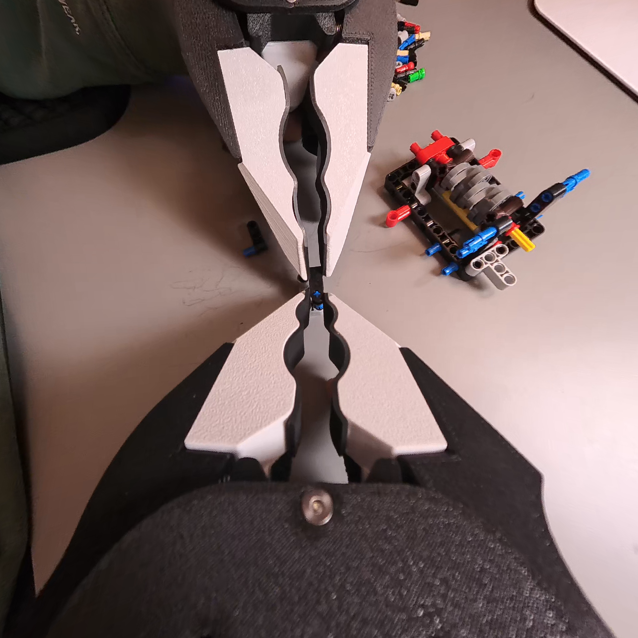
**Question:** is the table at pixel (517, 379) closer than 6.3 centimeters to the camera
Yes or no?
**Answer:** no

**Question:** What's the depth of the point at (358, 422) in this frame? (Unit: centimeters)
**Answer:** 6.9 centimeters

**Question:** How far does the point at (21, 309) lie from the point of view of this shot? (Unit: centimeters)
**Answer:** 19.9 centimeters

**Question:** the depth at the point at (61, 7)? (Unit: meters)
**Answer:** 0.177 meters

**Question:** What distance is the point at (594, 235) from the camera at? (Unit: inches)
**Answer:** 6.4 inches

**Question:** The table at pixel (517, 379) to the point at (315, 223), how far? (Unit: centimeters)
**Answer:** 15.7 centimeters

